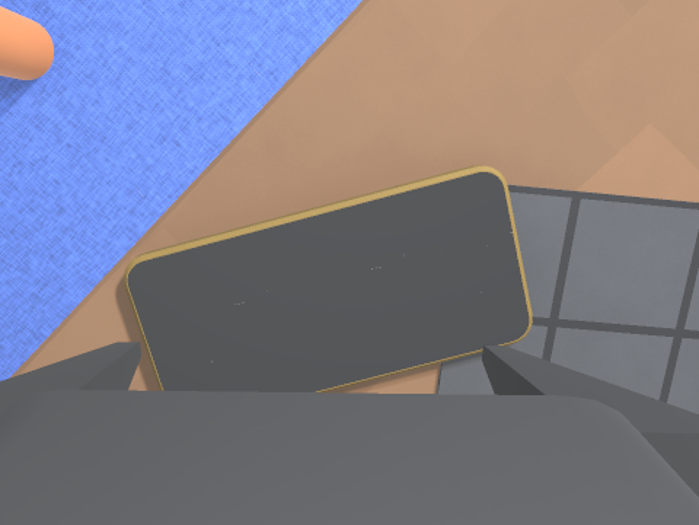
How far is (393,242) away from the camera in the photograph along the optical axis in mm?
197

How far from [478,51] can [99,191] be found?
75.8 cm

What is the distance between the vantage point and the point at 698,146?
211 mm

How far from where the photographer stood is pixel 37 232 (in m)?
0.813

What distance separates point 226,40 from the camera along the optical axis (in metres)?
0.776

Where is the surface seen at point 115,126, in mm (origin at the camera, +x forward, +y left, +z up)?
(788, 363, 211)

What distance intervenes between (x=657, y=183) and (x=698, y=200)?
0.059 feet

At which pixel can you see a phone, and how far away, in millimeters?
(337,290), 199 millimeters

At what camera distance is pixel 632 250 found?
21.6 centimetres

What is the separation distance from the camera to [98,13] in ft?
2.451

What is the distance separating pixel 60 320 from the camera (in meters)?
0.850

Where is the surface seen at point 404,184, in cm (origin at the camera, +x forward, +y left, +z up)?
(19.7, -2.0, 2.9)

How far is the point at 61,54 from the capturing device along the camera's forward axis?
0.755 meters

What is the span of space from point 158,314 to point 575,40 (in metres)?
0.183

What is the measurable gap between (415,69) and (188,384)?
0.145 m
